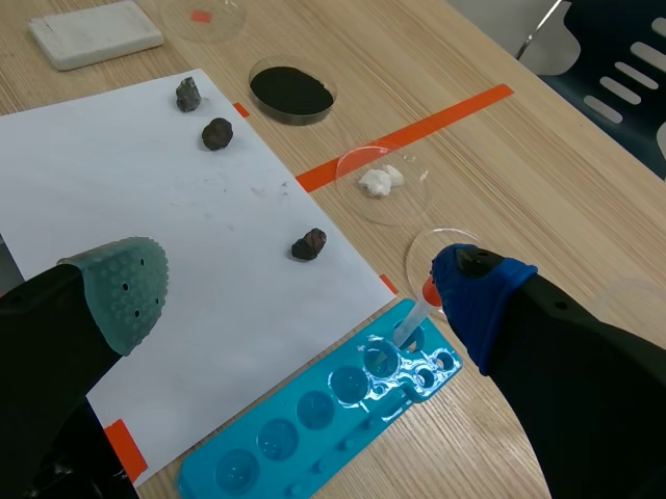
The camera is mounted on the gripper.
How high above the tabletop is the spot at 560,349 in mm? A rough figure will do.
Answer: 217
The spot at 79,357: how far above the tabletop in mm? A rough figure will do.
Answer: 184
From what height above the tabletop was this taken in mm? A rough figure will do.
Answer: 283
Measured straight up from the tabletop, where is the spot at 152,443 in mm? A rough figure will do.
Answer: 0
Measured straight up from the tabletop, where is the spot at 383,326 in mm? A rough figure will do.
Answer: 72
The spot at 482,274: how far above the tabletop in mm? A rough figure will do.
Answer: 203
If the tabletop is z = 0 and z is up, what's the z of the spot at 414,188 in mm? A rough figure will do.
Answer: 0
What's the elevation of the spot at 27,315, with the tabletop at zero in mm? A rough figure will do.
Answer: 201
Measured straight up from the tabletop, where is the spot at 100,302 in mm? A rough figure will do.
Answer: 185
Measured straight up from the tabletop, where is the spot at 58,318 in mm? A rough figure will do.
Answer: 194
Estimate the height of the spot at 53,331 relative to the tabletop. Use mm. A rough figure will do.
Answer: 194
